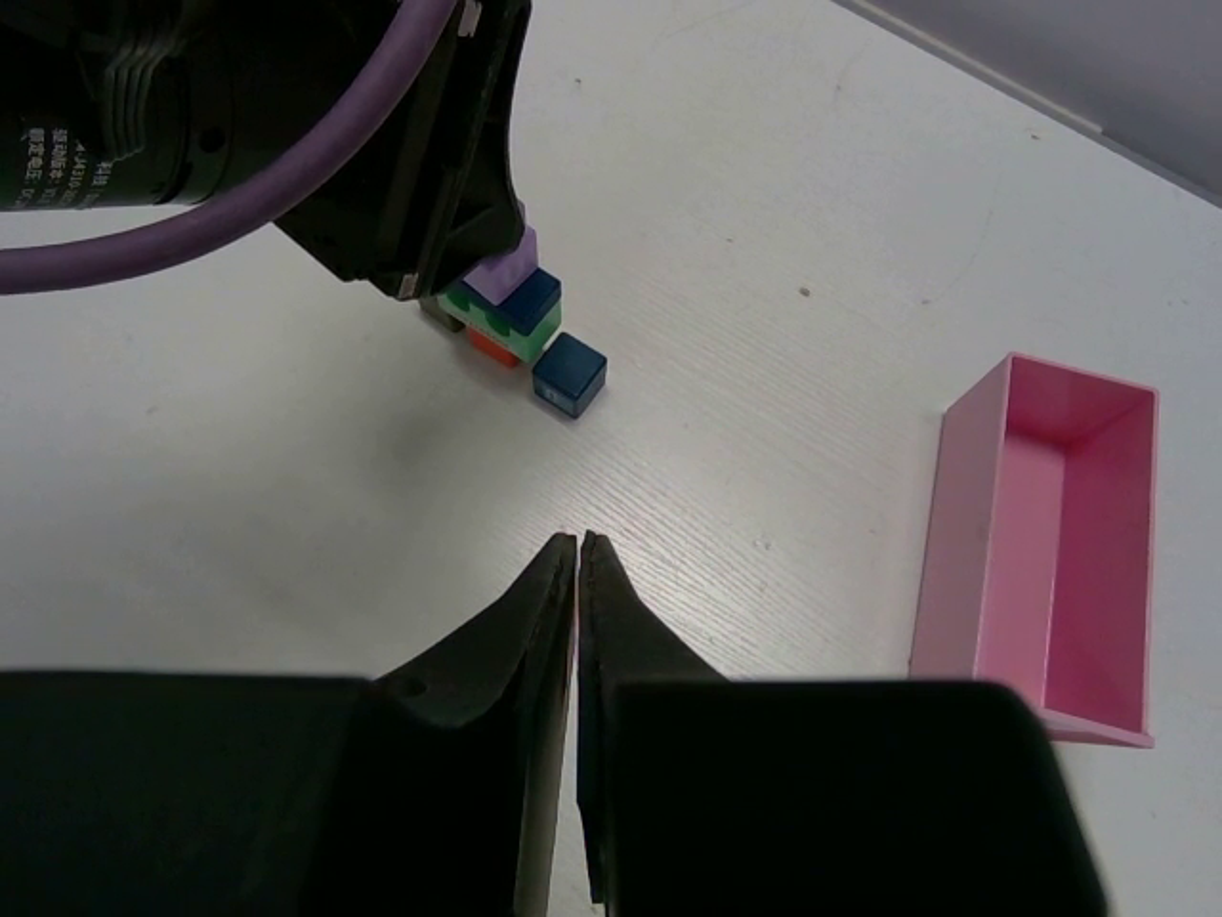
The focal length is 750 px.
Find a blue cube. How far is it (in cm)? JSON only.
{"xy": [569, 373], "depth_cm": 39.3}
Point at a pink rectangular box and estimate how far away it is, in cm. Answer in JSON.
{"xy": [1033, 606], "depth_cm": 38.9}
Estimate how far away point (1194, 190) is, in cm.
50.4
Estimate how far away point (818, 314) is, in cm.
44.2
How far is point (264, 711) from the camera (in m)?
0.033
